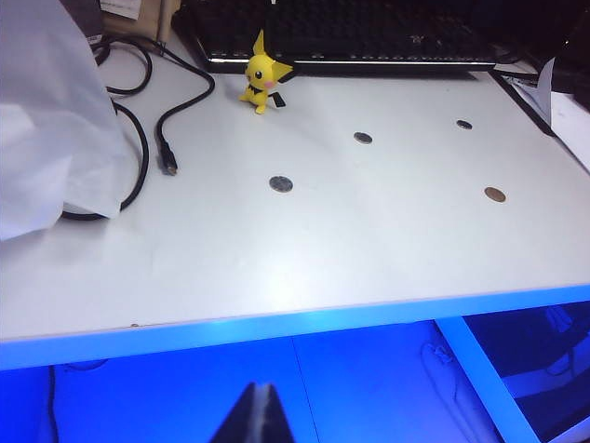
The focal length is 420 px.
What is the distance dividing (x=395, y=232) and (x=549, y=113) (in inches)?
15.26

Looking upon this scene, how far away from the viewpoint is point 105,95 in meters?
0.307

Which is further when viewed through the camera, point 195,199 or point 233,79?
point 233,79

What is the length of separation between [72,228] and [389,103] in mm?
365

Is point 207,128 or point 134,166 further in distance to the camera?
point 207,128

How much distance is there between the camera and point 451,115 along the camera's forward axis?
1.654 feet

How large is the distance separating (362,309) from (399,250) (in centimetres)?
6.7

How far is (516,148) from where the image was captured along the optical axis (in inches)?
18.91

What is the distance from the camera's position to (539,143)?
50.7cm

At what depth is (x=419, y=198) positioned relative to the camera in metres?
0.365

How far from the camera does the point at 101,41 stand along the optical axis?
415mm

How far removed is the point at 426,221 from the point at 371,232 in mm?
55

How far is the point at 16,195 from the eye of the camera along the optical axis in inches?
8.73

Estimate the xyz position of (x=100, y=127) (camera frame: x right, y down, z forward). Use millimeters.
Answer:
(-135, -65, 297)

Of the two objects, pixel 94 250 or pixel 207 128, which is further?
pixel 207 128

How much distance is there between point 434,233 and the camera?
0.335 meters

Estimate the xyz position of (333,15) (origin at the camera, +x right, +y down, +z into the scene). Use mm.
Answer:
(49, -259, 533)

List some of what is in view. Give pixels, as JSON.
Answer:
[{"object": "black cable", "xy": [167, 157]}]
